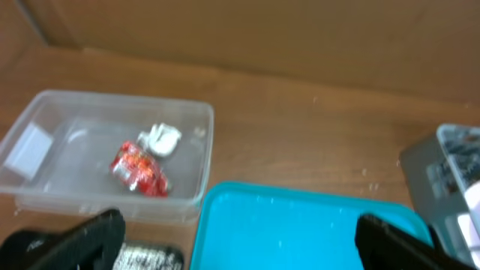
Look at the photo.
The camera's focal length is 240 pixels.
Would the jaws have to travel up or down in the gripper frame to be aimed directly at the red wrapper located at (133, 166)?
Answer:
down
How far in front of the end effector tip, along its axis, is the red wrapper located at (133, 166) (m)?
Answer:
0.307m
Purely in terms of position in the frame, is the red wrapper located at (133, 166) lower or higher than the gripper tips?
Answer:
higher
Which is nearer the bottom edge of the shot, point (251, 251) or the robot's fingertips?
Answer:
point (251, 251)
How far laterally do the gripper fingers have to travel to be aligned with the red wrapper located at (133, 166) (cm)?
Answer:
left 19.7cm
